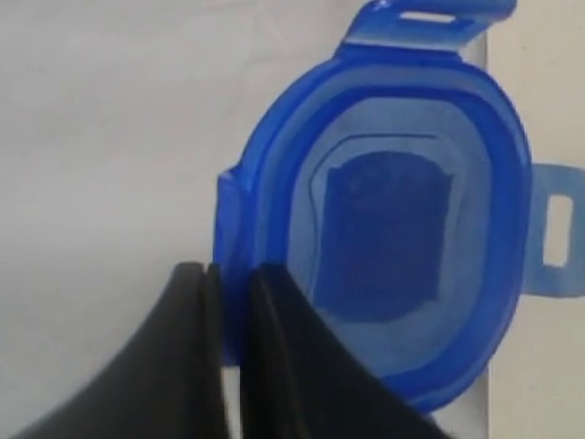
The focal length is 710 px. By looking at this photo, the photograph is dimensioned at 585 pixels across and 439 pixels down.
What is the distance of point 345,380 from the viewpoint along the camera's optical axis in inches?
3.28

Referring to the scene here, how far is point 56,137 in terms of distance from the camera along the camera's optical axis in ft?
1.54

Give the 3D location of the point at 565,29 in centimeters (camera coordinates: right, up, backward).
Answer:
(16.8, 11.8, -44.5)

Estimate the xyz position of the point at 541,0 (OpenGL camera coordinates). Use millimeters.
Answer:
(161, 143, -466)

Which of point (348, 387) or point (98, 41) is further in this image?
point (98, 41)

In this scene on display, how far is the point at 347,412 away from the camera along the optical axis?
0.07 meters

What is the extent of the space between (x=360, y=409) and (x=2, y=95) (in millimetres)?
447

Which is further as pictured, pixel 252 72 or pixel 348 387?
pixel 252 72

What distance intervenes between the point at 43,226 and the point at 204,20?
181mm

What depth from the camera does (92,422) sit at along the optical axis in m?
0.07

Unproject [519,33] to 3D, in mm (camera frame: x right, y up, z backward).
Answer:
(155, 127, -491)

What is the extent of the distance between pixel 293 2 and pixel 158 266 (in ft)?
0.69

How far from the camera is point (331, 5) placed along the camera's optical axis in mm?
508

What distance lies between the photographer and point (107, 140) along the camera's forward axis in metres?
0.48

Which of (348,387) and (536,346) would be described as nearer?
(348,387)

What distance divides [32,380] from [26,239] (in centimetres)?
9.3

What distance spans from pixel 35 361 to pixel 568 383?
1.105 ft

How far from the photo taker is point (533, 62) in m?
0.48

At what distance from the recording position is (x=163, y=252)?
1.599 feet

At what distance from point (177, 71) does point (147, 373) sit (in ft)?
1.40

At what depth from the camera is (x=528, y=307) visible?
1.615ft
